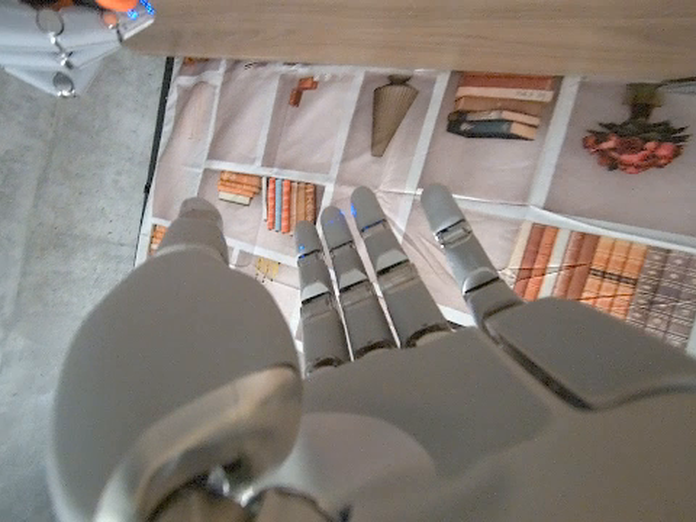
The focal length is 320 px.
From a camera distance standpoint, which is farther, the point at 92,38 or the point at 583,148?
the point at 583,148

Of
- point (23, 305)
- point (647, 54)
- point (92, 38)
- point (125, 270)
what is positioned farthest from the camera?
point (125, 270)

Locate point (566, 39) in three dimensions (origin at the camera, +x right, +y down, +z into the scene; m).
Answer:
(0.260, -0.244, 0.430)

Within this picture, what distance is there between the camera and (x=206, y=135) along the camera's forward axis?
2.505 feet

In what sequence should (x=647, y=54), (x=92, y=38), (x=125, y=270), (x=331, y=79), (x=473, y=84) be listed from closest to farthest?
(x=92, y=38) < (x=647, y=54) < (x=473, y=84) < (x=331, y=79) < (x=125, y=270)

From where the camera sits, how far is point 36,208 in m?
0.727

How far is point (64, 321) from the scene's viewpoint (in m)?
0.823

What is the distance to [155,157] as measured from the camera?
0.845 metres

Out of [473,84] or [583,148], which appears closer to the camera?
[583,148]

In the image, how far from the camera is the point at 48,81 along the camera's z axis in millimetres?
202

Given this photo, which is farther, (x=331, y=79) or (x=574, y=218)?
(x=331, y=79)

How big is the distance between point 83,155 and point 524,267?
3.368 feet

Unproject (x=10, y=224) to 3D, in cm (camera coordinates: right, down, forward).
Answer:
(-80.7, -8.2, 68.9)

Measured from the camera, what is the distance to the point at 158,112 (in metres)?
0.860

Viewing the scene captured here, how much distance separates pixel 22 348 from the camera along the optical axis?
29.59 inches

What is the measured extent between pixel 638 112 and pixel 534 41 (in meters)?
0.149

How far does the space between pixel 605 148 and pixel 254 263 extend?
574 mm

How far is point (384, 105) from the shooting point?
22.54 inches

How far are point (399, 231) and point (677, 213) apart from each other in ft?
1.031

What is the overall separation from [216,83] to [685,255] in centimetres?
87.4

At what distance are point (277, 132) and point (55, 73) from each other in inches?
19.22

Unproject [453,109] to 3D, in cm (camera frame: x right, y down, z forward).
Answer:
(15.9, -21.4, 52.8)

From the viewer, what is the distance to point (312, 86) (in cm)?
64.2
